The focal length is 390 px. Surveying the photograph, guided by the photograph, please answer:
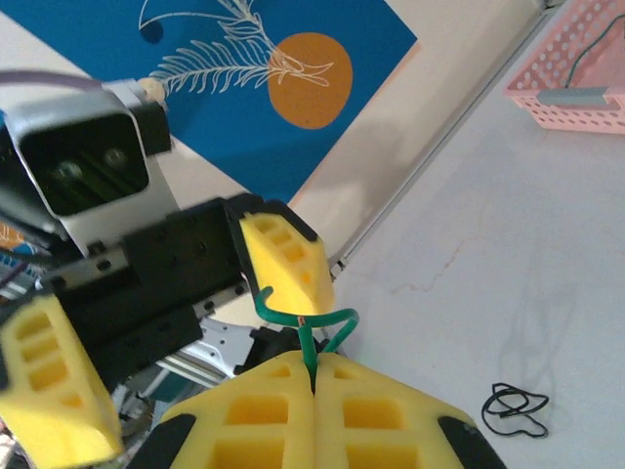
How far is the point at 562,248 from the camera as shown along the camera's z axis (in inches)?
15.57

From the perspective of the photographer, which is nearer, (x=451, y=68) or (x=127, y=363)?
(x=127, y=363)

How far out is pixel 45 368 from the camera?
123 mm

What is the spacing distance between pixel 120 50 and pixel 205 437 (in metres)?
0.69

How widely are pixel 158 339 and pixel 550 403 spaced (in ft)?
1.07

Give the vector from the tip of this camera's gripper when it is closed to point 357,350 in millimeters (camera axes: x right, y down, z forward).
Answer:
(67, 134, 460)

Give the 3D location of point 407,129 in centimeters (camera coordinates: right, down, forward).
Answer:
(19.2, -20.8, 75.8)

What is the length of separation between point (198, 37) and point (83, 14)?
16.7 cm

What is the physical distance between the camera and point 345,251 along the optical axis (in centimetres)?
77.4

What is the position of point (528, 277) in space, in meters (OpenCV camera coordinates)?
(0.233, 0.046, 0.406)

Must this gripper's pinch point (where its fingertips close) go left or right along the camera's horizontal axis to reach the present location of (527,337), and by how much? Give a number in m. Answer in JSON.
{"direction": "right", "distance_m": 0.211}

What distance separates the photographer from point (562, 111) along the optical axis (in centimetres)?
43.7

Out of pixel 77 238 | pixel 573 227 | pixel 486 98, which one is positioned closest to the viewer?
pixel 77 238

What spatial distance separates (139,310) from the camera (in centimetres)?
18.6

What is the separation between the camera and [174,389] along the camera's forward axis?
3.044 ft

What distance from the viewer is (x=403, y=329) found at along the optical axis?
0.51m

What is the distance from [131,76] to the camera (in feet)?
2.02

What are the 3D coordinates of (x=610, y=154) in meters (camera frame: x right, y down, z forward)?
(0.326, -0.087, 0.413)

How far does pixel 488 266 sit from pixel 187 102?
53.2cm

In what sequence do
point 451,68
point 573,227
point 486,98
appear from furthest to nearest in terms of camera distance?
point 451,68
point 486,98
point 573,227

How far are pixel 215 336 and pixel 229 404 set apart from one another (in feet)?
1.40

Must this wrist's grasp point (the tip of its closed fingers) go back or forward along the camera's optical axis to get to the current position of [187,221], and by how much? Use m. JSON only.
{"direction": "forward", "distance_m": 0.096}

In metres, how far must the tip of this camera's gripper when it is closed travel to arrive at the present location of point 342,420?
0.03

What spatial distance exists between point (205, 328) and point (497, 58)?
73.8 centimetres

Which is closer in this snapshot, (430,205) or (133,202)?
(133,202)

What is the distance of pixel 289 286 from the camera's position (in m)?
0.16

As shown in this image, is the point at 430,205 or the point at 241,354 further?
the point at 430,205
